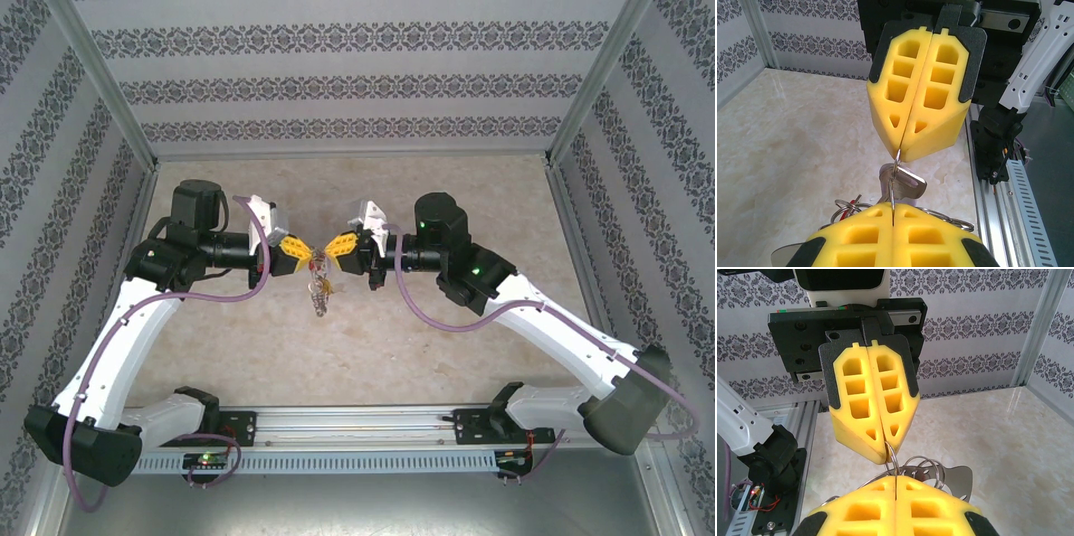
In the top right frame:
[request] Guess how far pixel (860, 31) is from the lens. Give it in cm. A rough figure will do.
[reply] 72 cm or so.
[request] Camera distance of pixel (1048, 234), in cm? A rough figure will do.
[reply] That's 42 cm.
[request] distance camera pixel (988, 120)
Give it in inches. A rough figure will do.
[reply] Estimated at 19 in.
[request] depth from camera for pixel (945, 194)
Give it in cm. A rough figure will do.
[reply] Roughly 47 cm from the viewpoint.
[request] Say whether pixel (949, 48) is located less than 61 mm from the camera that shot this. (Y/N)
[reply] N
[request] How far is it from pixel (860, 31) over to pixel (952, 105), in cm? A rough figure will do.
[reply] It comes to 72 cm.
